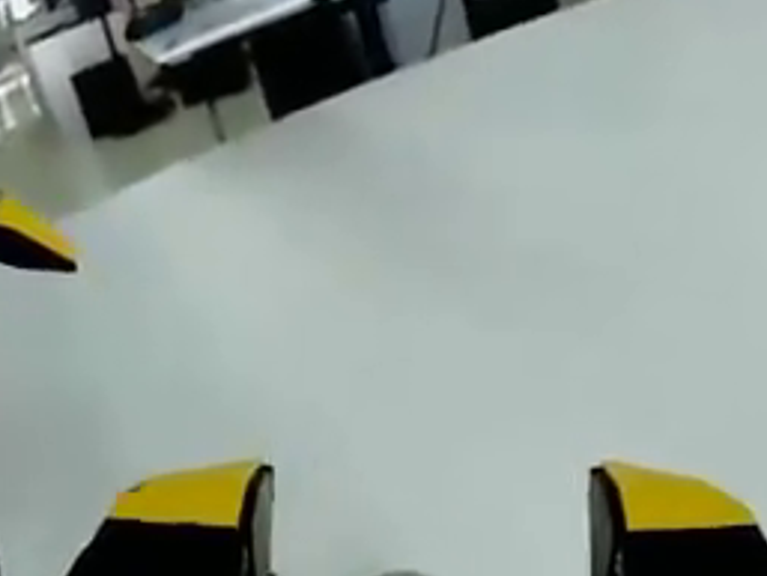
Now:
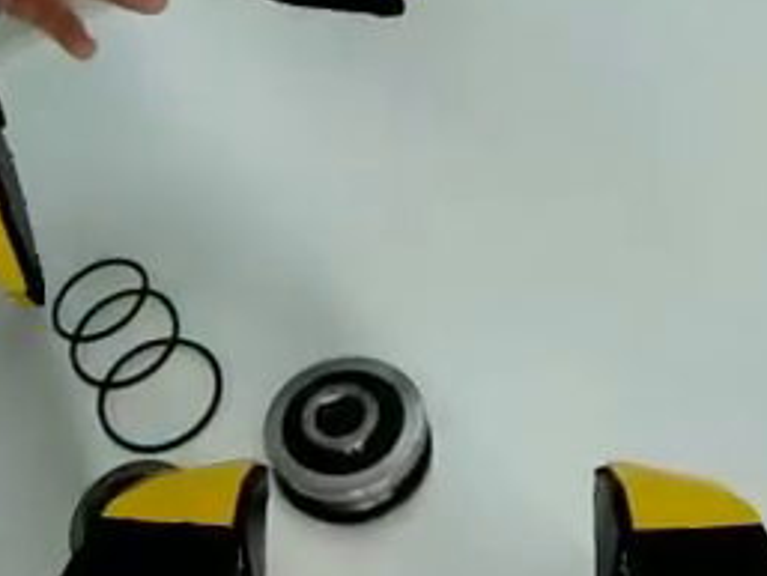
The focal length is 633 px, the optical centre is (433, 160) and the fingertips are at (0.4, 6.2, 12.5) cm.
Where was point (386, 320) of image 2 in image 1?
[407, 517]
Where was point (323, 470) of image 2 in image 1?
out of view
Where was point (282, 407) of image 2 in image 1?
out of view
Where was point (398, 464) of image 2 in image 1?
out of view
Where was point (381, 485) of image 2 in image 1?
out of view
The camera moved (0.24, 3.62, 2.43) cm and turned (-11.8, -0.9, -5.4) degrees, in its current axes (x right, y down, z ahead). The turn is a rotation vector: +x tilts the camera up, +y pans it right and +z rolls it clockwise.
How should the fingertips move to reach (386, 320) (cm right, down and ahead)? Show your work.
In image 1: (407, 517)
Lens distortion: too large to triangulate
Depth by eye ≈ 19.5 cm
Right of the camera ≈ -1.5 cm
Down from the camera ≈ 5.1 cm
Offset = (right, down, depth) - fingertips = (-1.5, 5.1, 19.5) - (0.4, 6.2, 12.5) = (-1.9, -1.1, 7.0) cm
Would the fingertips close on that exact spot? no
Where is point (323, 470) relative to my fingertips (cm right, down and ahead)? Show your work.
In image 1: out of view, so can't triangulate
Depth by eye ≈ 13.6 cm
Right of the camera ≈ -2.6 cm
Down from the camera ≈ 7.4 cm
Offset = (right, down, depth) - fingertips = (-2.6, 7.4, 13.6) - (0.4, 6.2, 12.5) = (-3.0, 1.2, 1.1) cm
Would the fingertips close on that exact spot? maybe
